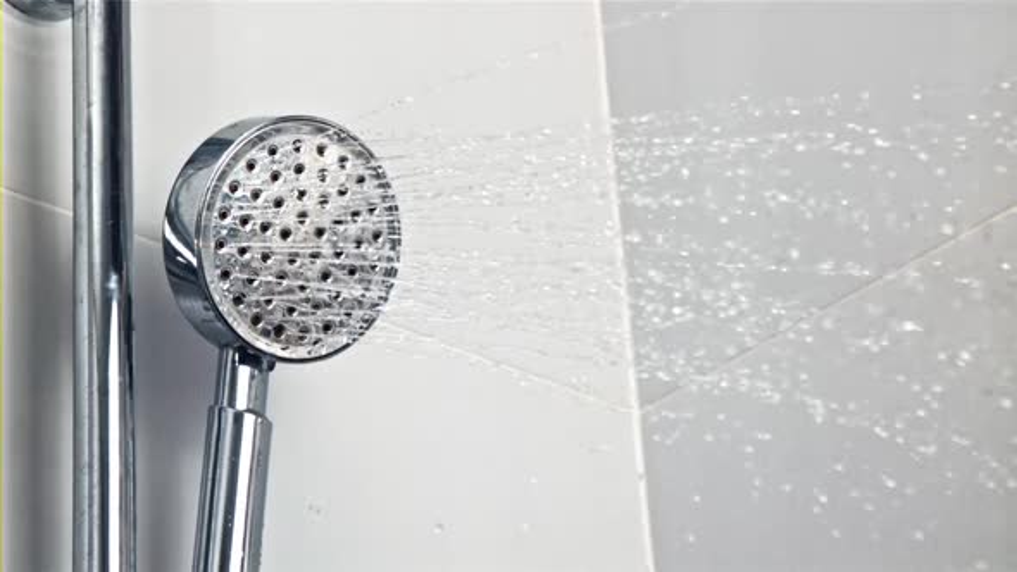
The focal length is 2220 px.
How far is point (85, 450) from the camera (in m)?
0.790
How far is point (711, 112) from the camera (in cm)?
104.6
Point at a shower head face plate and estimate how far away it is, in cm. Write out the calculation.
Pixel: (299, 238)
Edges: (299, 118), (299, 359)
Apparent size = 359 − 118 = 241 px
Real size ≈ 8.7 cm
Distance from the camera = focal length × real size ÷ apparent size = 2220 × 8.7 ÷ 241 = 80.1 cm
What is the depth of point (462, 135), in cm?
101.9
